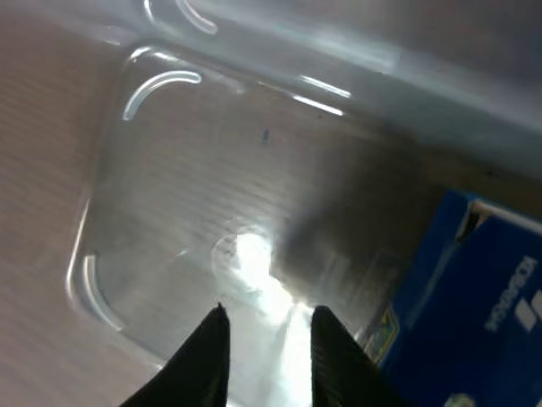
- proximity winner point (36,53) vs point (386,122): Point (386,122).
- distance camera to point (221,184): 0.121 m.
- point (388,187) observed depth: 0.107 m.
